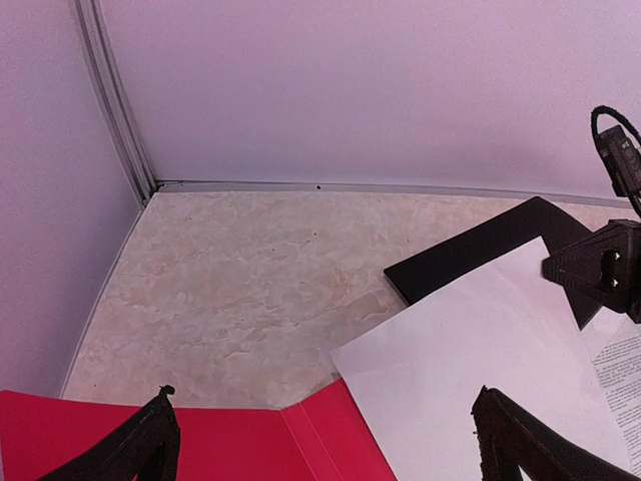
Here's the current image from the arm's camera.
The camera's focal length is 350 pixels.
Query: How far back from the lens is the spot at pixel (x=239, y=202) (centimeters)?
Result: 50.0 centimeters.
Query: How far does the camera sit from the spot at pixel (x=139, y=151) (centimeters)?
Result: 51.0 centimeters.
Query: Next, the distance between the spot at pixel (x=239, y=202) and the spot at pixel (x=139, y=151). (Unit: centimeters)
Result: 19.8 centimeters.
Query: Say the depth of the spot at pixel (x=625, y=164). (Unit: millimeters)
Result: 192 millimeters.
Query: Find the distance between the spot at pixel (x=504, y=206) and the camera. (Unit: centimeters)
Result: 48.3 centimeters.
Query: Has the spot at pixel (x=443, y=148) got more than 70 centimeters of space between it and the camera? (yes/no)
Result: No.
